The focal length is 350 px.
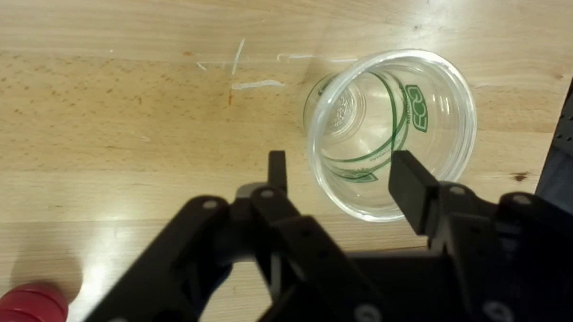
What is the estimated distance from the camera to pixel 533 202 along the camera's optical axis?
0.116 meters

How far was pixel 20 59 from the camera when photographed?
23.5 cm

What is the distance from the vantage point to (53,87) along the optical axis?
0.245 m

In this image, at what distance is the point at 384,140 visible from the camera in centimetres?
29.6

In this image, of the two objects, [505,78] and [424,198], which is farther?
[505,78]

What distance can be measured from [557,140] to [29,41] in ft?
5.766

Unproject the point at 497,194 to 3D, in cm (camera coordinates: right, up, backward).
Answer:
(22.4, -3.6, -37.0)

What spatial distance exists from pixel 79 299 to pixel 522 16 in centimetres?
46.1

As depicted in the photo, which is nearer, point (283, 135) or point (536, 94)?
point (283, 135)

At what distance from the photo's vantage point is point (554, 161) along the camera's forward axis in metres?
1.650

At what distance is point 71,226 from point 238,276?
5.82 inches

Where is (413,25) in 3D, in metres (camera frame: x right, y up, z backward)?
(0.105, 0.113, -0.289)

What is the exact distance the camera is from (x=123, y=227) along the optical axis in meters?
0.290

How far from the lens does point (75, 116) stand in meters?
0.254

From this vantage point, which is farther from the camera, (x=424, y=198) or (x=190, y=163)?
(x=190, y=163)

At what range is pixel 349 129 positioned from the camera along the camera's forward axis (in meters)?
0.296

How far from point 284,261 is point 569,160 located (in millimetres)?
2078
